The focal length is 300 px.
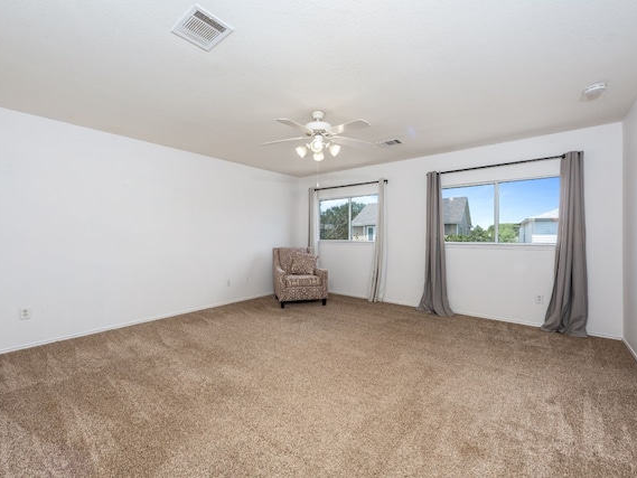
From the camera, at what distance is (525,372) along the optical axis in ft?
9.10

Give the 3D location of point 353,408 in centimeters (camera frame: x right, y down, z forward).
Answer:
(24, 120, 216)

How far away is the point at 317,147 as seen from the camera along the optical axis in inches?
120

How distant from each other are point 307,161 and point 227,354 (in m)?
3.43

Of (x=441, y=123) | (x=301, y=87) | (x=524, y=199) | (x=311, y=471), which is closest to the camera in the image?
(x=311, y=471)

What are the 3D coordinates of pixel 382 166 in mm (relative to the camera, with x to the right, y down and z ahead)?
(1141, -1317, 5542)

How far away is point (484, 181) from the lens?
456 cm

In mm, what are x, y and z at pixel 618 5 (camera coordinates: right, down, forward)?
(1657, -1296, 1746)

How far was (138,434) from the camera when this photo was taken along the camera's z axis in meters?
1.81

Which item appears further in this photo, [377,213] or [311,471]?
[377,213]

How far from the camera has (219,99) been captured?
111 inches

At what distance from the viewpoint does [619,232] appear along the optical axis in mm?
3686

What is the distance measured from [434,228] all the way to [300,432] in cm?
374

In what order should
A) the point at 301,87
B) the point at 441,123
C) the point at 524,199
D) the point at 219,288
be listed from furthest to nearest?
1. the point at 219,288
2. the point at 524,199
3. the point at 441,123
4. the point at 301,87

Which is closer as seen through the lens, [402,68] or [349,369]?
[402,68]

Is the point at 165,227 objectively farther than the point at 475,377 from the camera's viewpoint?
Yes

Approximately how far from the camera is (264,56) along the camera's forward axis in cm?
216

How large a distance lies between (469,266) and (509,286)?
563 mm

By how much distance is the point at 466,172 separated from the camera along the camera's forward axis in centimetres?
470

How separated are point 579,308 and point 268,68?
4376mm

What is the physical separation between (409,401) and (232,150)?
3.95 m

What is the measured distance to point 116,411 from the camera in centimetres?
205

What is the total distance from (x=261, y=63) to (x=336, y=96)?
0.80m
